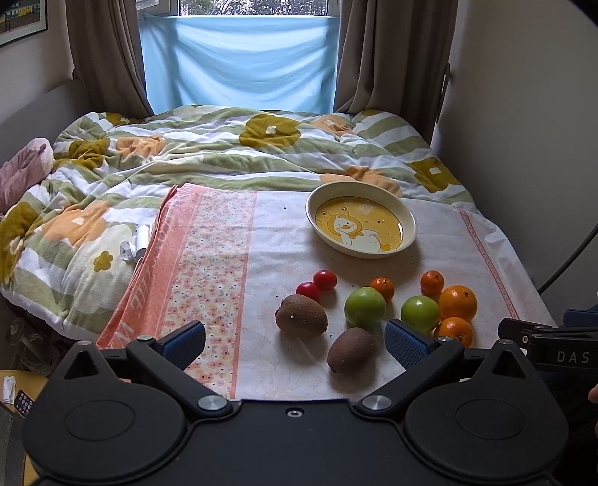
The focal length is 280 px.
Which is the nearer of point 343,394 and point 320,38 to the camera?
point 343,394

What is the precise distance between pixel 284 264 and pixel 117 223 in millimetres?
621

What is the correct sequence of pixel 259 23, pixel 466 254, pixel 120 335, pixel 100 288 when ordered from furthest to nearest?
pixel 259 23
pixel 100 288
pixel 466 254
pixel 120 335

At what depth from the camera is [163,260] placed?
1.331 ft

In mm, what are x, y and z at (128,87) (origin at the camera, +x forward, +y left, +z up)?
(1132, 929, 962)

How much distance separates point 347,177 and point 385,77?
699 millimetres

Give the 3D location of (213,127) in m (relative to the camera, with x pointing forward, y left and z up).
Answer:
(1.112, 0.365, 0.589)

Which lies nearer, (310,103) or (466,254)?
(466,254)

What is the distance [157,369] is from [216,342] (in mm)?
266

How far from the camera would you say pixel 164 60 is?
1.188 metres

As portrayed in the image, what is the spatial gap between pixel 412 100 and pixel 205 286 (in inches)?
58.71

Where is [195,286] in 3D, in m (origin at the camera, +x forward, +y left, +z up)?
(0.379, 0.141, -0.038)

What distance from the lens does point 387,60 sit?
1.035 metres

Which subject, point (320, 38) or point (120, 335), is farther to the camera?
point (320, 38)

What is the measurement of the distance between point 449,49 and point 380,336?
5.058ft

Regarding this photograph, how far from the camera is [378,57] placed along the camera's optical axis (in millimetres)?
1015

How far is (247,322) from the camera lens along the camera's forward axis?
0.347 meters

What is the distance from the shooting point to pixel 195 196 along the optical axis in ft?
1.702

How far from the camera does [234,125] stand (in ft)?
3.601

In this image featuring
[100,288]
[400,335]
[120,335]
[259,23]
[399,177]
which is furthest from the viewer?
[259,23]

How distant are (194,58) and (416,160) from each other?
132.3 cm

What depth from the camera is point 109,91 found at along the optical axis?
111.3cm

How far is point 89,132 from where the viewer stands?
3.139 feet
